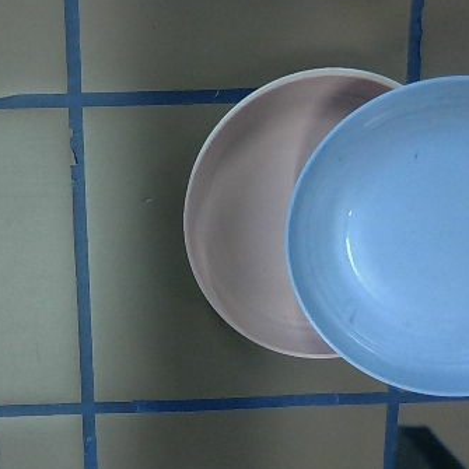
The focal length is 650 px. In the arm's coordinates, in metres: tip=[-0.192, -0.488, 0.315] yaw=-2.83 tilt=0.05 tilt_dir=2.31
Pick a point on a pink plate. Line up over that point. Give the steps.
Pink plate: at (254, 156)
Spot straight below the gripper: (151, 218)
Gap right in the picture: about 0.075 m
Gap up in the picture: about 0.046 m
Picture right, in the arm's axes = (cos(yaw), sin(yaw)) = (cos(-2.83), sin(-2.83)) = (-0.952, -0.307)
Picture up, in the arm's axes = (-sin(yaw), cos(yaw)) = (0.307, -0.952)
Move = gap right * picture right + gap up * picture up = 0.075 * (-0.952, -0.307) + 0.046 * (0.307, -0.952) = (-0.057, -0.067) m
Target = tip + move = (-0.192, -0.488) + (-0.057, -0.067) = (-0.249, -0.555) m
Length of the move = sqrt((-0.057)^2 + (-0.067)^2) = 0.088 m
Lined up to begin with (within 0.02 m)? 0.088 >= 0.02, so no
